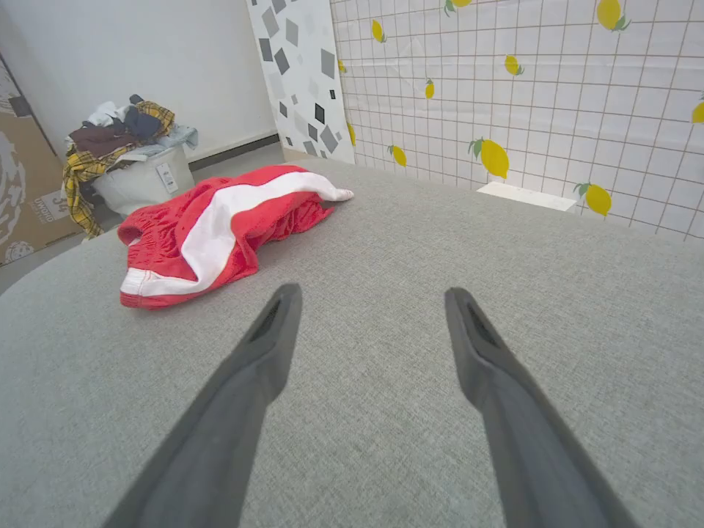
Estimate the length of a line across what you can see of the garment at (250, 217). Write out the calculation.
Real size ≈ 19.3 cm
Endpoints: (127, 269), (332, 184)
Apparent size = √((332 − 127)² + (269 − 184)²) = 222 px
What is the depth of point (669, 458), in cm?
15.1
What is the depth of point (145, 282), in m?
0.26
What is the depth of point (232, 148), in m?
1.82
